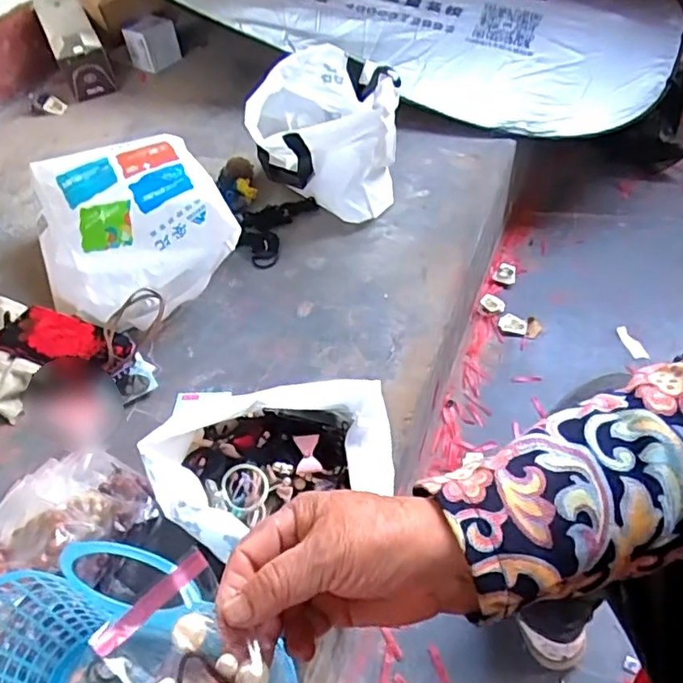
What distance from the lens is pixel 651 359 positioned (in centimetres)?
105.2

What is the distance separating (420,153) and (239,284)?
493mm

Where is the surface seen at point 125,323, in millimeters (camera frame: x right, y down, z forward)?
(-335, -28, 902)

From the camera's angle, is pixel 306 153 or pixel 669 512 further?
pixel 306 153

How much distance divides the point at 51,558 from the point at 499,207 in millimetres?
911

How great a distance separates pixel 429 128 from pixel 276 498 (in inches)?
34.56

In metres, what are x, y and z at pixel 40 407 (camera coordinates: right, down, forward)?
(-0.421, 0.092, 0.820)

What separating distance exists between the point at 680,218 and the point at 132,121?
1.29m

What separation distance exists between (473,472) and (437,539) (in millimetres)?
46

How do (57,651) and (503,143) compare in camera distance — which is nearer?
(57,651)

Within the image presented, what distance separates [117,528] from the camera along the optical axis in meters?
0.64

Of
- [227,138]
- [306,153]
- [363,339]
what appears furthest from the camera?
[227,138]

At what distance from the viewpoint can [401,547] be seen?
28.1 cm

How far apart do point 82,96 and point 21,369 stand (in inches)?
37.84

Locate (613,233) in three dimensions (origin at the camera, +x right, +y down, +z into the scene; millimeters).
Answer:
(596, -236, 1246)

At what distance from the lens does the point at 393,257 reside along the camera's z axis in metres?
0.98

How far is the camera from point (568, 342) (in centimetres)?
106.4

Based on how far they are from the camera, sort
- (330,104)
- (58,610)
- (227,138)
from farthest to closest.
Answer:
1. (227,138)
2. (330,104)
3. (58,610)

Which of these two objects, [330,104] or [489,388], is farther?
[330,104]

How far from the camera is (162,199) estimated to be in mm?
912

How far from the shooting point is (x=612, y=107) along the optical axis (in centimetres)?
118.9

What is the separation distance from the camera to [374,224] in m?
1.04

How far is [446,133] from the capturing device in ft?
3.95
